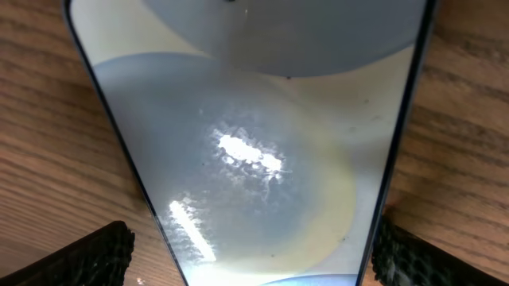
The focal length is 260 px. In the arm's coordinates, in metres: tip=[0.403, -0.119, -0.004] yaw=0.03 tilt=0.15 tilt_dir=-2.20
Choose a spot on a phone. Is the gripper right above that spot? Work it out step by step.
Phone: pixel (255, 88)
Where the gripper would land: (252, 234)
Error right in the image ≈ 0.001 m
Error up in the image ≈ 0.057 m
Image right, in the arm's axes = (cos(yaw), sin(yaw)) = (cos(0.03), sin(0.03)) = (1.000, 0.030)
Image up, in the arm's axes = (-sin(yaw), cos(yaw)) = (-0.030, 1.000)
Move = error right * image right + error up * image up = 0.001 * (1.000, 0.030) + 0.057 * (-0.030, 1.000) = (-0.001, 0.057) m
Goal = tip + move = (0.403, -0.119) + (-0.001, 0.057) = (0.402, -0.062) m
Length of the move = sqrt((-0.001)^2 + 0.057^2) = 0.057 m
Lined up (within 0.02 m)? 0.057 >= 0.02, so no
